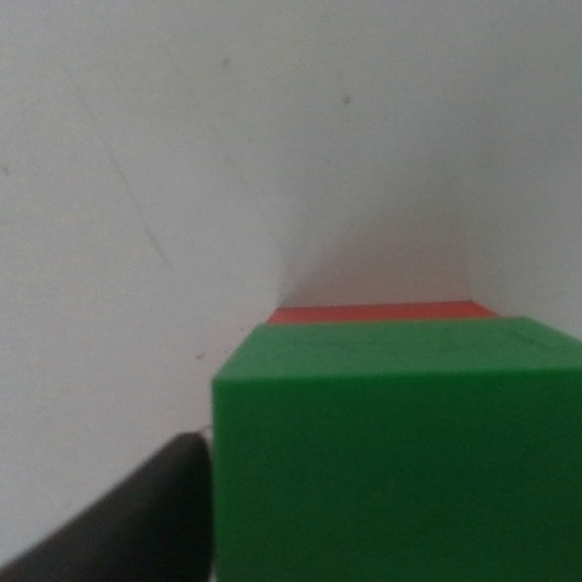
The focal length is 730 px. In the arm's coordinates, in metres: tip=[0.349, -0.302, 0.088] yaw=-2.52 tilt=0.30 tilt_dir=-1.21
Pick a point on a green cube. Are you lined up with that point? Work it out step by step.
Green cube: at (424, 445)
Going straight down, the gripper lands at: (423, 470)
Gap right in the picture: about -0.004 m
Gap up in the picture: about 0.014 m
Picture right, in the arm's axes = (cos(yaw), sin(yaw)) = (cos(-2.52), sin(-2.52)) = (-0.813, -0.582)
Picture up, in the arm's axes = (-sin(yaw), cos(yaw)) = (0.582, -0.813)
Move = gap right * picture right + gap up * picture up = -0.004 * (-0.813, -0.582) + 0.014 * (0.582, -0.813) = (0.011, -0.009) m
Target = tip + move = (0.349, -0.302) + (0.011, -0.009) = (0.360, -0.311) m
Distance to move = sqrt(0.011^2 + (-0.009)^2) = 0.014 m
Lined up (within 0.02 m)? 0.014 < 0.02, so yes
